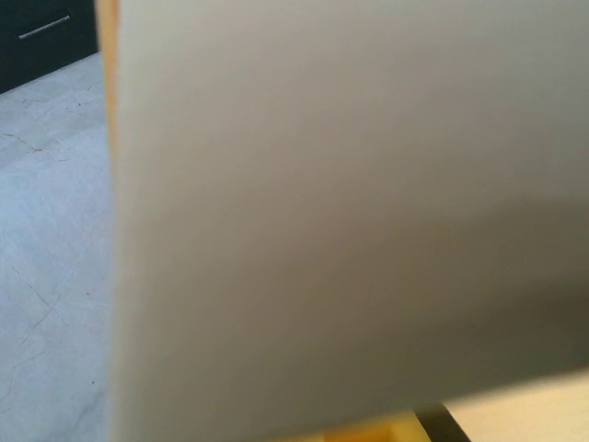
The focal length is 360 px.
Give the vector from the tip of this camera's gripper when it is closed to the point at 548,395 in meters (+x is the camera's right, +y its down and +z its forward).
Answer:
(0.075, 0.015, 0.011)

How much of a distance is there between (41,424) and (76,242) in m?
0.07

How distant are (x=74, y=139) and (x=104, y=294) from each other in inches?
2.85

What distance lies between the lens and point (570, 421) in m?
0.10

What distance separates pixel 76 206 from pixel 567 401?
0.18 meters

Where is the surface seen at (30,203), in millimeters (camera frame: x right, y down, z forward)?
(-110, -8, 152)

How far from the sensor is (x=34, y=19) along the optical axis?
0.480 ft

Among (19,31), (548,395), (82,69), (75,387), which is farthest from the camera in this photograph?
(82,69)

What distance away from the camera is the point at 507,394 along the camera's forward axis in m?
0.10

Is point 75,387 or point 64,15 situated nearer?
point 75,387

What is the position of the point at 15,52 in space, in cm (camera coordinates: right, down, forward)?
(-11.9, -7.4, 15.5)

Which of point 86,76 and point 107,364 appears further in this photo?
point 86,76

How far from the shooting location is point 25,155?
160 millimetres

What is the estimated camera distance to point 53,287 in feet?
0.46

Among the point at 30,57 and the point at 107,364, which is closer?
the point at 107,364

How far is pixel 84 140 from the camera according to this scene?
0.16 m

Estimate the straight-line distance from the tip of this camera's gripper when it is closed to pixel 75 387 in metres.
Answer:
0.09

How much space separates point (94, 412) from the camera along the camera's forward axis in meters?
0.12

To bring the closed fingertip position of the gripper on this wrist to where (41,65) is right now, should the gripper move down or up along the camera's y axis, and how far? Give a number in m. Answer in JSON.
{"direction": "up", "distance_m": 0.107}

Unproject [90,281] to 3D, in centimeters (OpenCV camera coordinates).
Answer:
(-7.6, 2.3, 13.7)

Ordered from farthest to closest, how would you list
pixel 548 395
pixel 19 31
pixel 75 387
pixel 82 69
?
pixel 82 69 → pixel 19 31 → pixel 75 387 → pixel 548 395

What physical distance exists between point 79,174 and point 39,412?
0.09m

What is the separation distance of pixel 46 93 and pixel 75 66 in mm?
18

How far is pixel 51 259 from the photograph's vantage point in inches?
5.62

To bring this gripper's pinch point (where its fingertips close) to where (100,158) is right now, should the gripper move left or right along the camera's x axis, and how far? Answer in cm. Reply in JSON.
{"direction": "left", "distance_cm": 8.1}

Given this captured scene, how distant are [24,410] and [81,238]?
0.207 ft

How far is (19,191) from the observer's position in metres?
0.15
